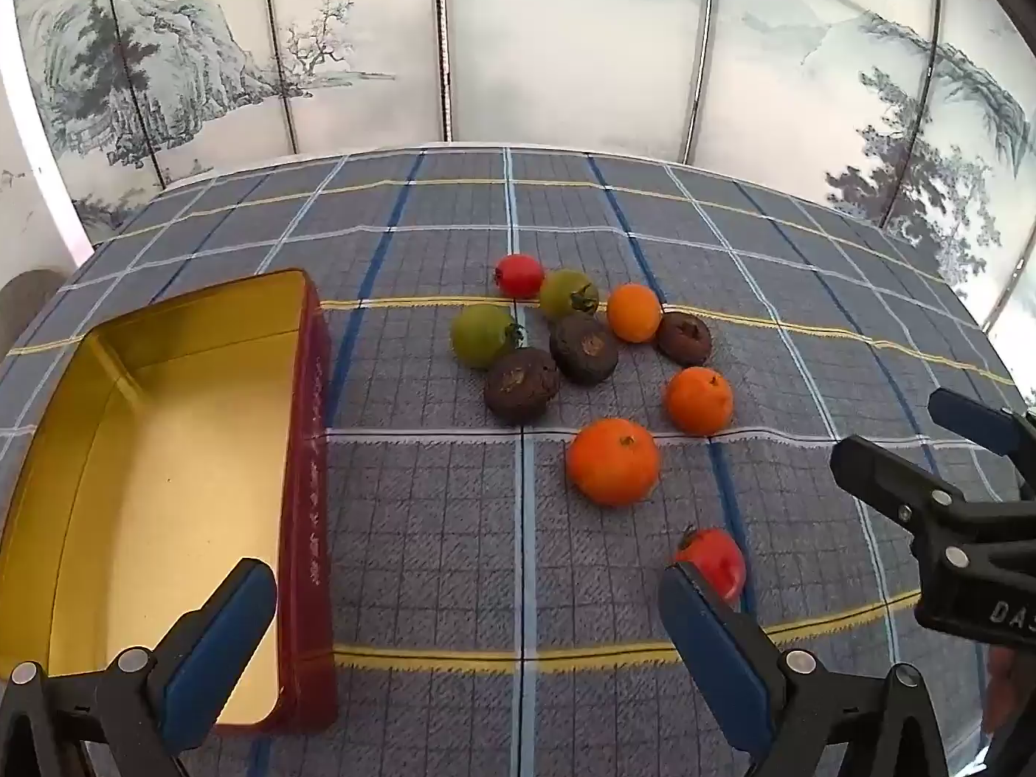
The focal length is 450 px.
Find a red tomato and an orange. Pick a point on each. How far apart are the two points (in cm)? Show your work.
Red tomato: pixel (519, 275), depth ≈ 27.4 cm
Orange: pixel (612, 458), depth ≈ 18.0 cm
Offset in the image plane ≈ 11.3 cm
Depth offset = 27.4 - 18.0 = 9.4 cm
Total distance = √(offset in the image plane² + depth offset²) = √(11.3² + 9.4²) = 14.7 cm
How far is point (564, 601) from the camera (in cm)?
17.2
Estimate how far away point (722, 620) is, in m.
0.07
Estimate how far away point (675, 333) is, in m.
0.24
